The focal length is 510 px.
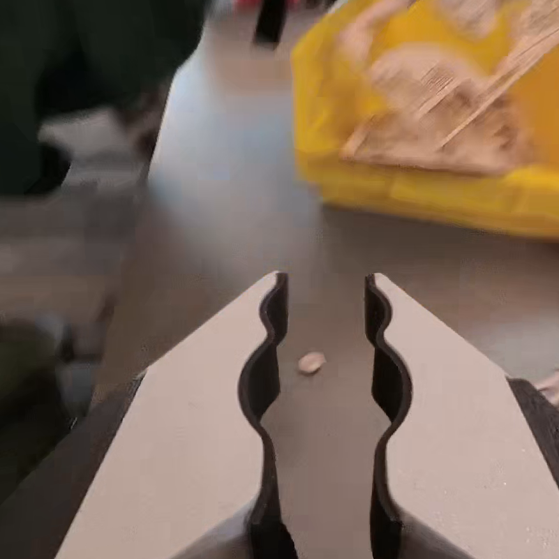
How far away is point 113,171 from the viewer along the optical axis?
1840mm

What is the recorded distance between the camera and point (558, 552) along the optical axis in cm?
5.9

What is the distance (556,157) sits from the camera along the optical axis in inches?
15.59

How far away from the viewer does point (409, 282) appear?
301 mm

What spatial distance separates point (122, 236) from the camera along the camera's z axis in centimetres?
156.1

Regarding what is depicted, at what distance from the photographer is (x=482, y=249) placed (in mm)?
319

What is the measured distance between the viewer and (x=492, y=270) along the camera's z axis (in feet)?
0.994

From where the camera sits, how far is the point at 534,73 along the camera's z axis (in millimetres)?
501

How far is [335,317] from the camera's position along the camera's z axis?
0.930 feet
